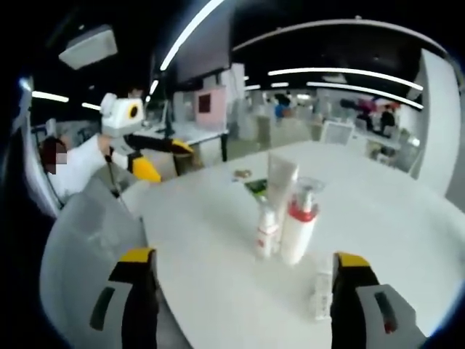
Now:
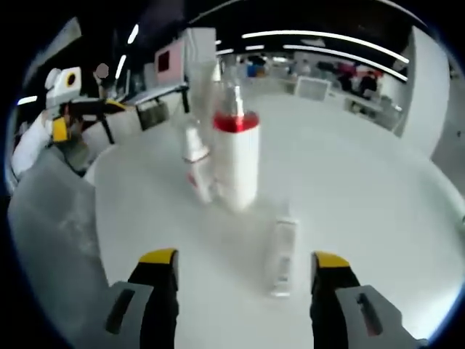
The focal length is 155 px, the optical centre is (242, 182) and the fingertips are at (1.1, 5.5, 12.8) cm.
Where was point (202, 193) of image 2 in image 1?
[265, 251]
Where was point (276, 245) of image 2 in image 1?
[317, 289]
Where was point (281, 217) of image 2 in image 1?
[321, 270]
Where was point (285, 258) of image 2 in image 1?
[324, 297]
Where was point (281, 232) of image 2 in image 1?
[321, 281]
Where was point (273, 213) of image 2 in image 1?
[315, 266]
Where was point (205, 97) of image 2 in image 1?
[280, 186]
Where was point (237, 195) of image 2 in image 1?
[294, 255]
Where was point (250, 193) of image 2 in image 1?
[301, 253]
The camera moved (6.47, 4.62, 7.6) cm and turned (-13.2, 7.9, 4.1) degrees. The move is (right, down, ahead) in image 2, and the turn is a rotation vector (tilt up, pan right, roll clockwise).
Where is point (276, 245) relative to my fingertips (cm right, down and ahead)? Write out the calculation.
Same point in image 1: (317, 289)
Lens distortion: too large to triangulate
Depth by eye ≈ 14.7 cm
Right of the camera ≈ 3.5 cm
Down from the camera ≈ 6.5 cm
Offset = (right, down, depth) - fingertips = (3.5, 6.5, 14.7) - (1.1, 5.5, 12.8) = (2.4, 1.0, 1.9) cm
Between the fingers? no
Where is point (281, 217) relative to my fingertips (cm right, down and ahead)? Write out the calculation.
Same point in image 1: (321, 270)
Lens distortion: too large to triangulate
Depth by eye ≈ 17.3 cm
Right of the camera ≈ 4.5 cm
Down from the camera ≈ 4.1 cm
Offset = (right, down, depth) - fingertips = (4.5, 4.1, 17.3) - (1.1, 5.5, 12.8) = (3.4, -1.4, 4.5) cm
Between the fingers? no
